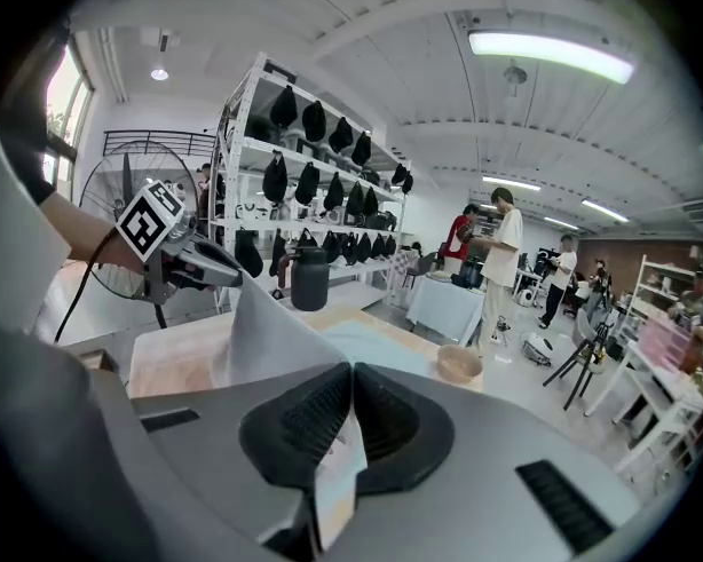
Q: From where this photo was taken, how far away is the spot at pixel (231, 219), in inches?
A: 28.7 in
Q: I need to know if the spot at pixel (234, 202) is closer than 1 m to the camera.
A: yep
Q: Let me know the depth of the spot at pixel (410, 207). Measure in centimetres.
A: 547.2 cm
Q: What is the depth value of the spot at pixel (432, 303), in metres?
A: 1.612 m
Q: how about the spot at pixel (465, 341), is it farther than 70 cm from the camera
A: yep
